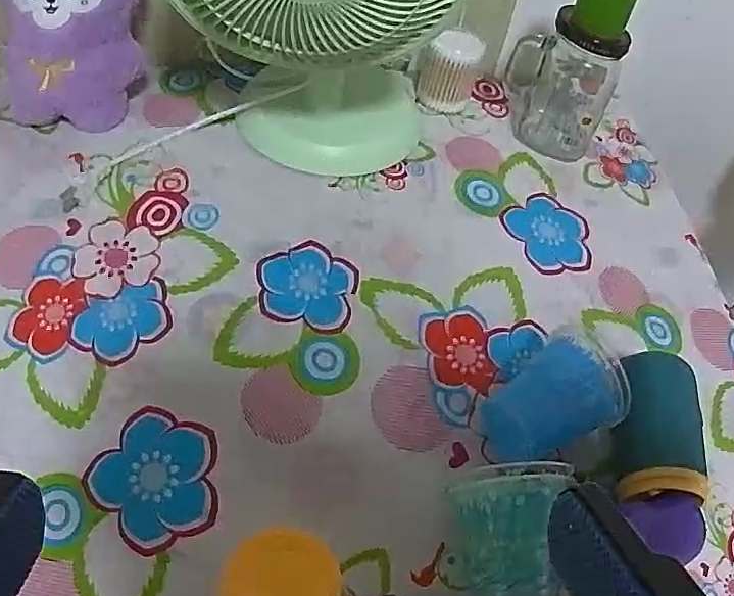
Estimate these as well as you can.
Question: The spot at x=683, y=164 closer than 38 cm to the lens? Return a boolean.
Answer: False

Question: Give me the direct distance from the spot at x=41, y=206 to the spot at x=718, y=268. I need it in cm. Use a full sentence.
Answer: The 3D distance between the spot at x=41, y=206 and the spot at x=718, y=268 comes to 112.6 cm.

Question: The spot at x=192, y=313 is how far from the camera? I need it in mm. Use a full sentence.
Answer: The spot at x=192, y=313 is at a depth of 438 mm.

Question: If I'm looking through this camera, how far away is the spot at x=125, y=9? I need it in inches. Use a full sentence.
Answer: Looking through the camera, the spot at x=125, y=9 is about 18.8 in away.

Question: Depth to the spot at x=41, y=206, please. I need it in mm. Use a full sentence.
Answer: Relative to the camera, the spot at x=41, y=206 sits at a depth of 476 mm.

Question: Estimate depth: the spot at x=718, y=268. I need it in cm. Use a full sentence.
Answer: The camera sees the spot at x=718, y=268 at a depth of 107.5 cm.

